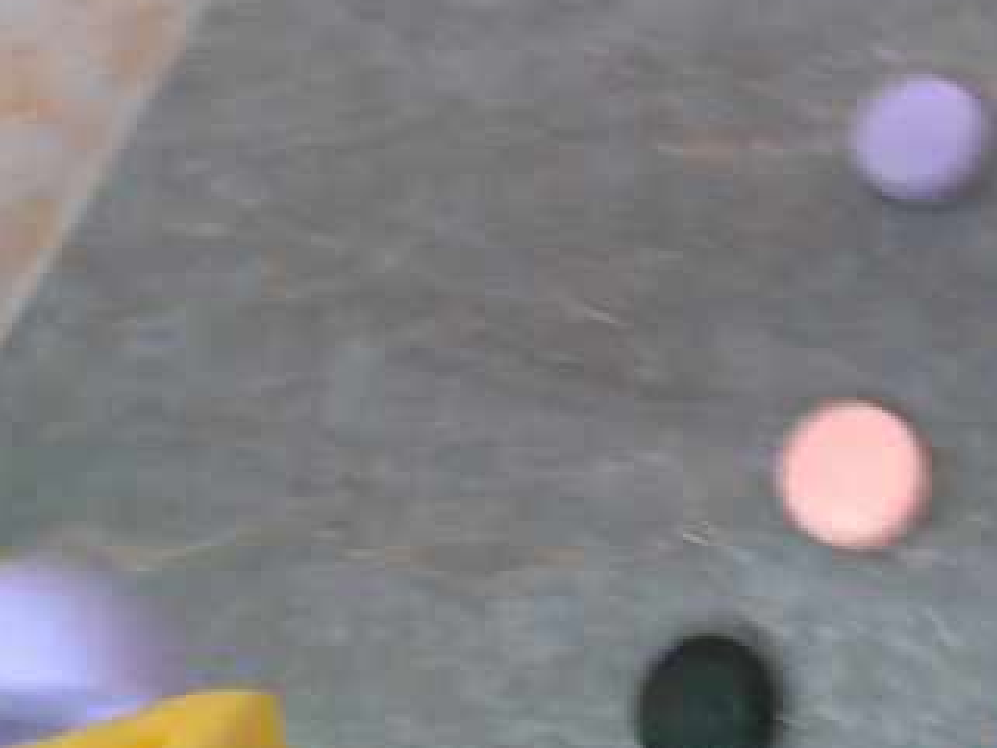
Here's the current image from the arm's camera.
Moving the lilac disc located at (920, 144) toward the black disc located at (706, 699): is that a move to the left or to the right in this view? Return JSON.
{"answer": "left"}

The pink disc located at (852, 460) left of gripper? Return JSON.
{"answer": false}

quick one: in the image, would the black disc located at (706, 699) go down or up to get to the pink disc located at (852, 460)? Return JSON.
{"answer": "up"}

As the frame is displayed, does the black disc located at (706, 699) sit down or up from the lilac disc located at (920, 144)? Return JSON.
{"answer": "down"}

